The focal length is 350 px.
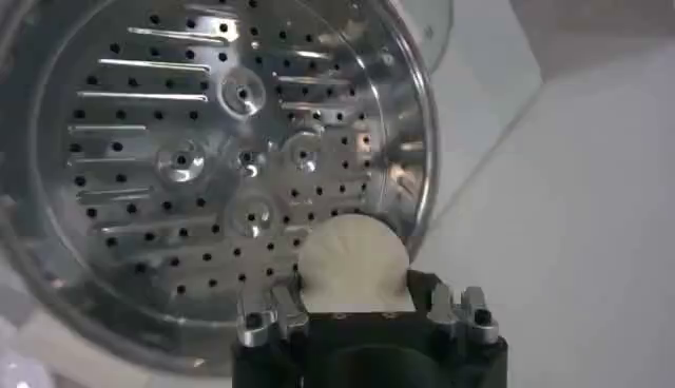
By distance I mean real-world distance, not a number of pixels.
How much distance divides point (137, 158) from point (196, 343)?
142 mm

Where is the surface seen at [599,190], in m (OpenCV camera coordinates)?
(0.331, -0.011, 0.434)

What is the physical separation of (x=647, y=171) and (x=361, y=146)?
0.360 metres

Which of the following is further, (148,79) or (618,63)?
(618,63)

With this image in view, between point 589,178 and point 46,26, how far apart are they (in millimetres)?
574

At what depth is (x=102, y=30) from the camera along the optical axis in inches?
9.29

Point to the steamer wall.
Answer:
(419, 179)

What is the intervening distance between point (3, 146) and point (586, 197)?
0.566 metres

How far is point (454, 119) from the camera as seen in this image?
590 mm

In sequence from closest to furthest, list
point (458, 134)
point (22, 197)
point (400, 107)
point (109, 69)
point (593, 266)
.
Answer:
1. point (22, 197)
2. point (109, 69)
3. point (400, 107)
4. point (593, 266)
5. point (458, 134)

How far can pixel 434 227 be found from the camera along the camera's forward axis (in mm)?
590

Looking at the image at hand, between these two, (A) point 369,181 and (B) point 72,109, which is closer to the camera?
(B) point 72,109

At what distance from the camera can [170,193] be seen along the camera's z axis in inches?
10.55

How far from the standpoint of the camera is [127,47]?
0.808ft

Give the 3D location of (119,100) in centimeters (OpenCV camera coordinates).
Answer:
(-16.0, -7.1, 24.7)

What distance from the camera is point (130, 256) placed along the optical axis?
0.260m

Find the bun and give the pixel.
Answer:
[353, 264]

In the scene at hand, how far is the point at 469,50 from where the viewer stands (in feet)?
1.956

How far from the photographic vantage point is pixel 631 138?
463mm
